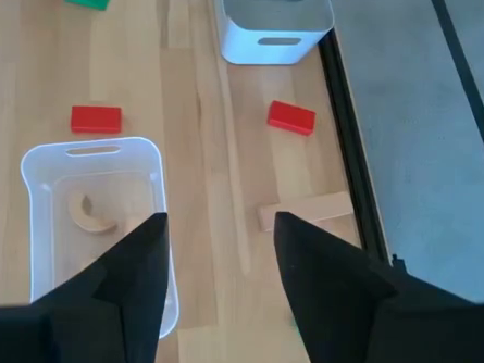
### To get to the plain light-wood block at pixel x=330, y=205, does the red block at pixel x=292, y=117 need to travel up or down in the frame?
down

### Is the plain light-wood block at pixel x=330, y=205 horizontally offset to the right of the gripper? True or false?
true

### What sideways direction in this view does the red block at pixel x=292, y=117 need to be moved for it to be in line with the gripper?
left

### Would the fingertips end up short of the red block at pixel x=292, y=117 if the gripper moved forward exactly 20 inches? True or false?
false

